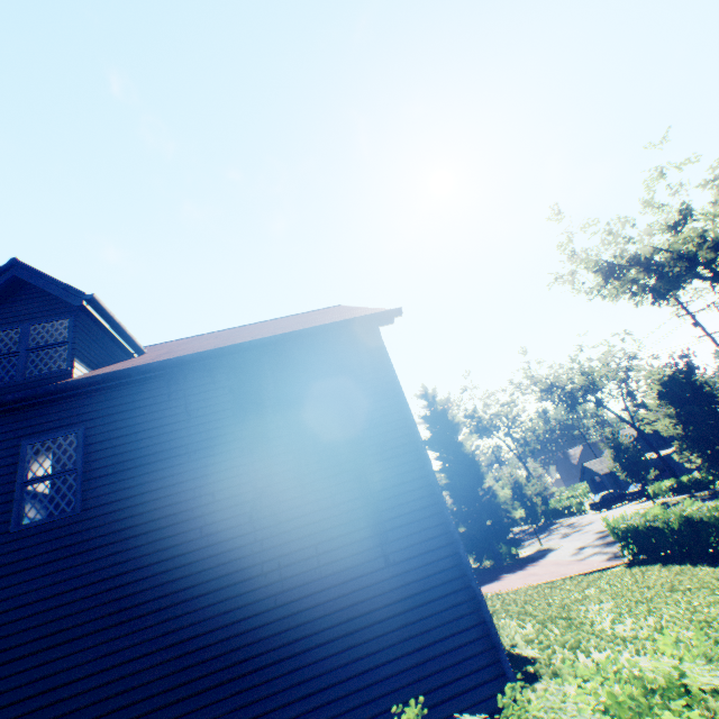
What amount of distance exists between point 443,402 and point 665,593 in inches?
854

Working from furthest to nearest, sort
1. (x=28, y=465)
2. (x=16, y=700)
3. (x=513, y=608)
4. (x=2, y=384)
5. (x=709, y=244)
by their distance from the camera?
(x=709, y=244), (x=513, y=608), (x=2, y=384), (x=28, y=465), (x=16, y=700)

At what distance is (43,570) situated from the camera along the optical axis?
5688 millimetres

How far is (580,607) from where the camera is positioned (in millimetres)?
9734

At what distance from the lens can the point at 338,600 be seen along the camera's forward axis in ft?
18.7

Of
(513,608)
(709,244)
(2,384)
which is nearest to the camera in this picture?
(2,384)

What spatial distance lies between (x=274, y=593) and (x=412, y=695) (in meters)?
2.46

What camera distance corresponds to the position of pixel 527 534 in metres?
41.8

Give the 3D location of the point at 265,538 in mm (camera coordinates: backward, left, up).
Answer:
(-6070, 1584, -3026)

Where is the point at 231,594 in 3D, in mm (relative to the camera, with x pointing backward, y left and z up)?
(-5664, 2009, -3708)

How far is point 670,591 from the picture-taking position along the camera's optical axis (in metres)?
9.73

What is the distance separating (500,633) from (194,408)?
23.7 feet

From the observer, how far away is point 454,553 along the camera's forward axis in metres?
6.11

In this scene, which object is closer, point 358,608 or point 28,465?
point 358,608

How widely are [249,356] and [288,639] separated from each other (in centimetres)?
502

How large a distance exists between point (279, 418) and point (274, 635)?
345 cm

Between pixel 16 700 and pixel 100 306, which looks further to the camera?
pixel 100 306

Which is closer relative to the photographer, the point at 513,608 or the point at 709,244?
the point at 513,608

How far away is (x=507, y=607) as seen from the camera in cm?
986

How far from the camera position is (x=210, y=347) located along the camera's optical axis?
805cm

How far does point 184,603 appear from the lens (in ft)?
18.3

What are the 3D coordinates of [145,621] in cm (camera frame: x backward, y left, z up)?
(-544, 324, -397)

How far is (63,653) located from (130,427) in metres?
3.39
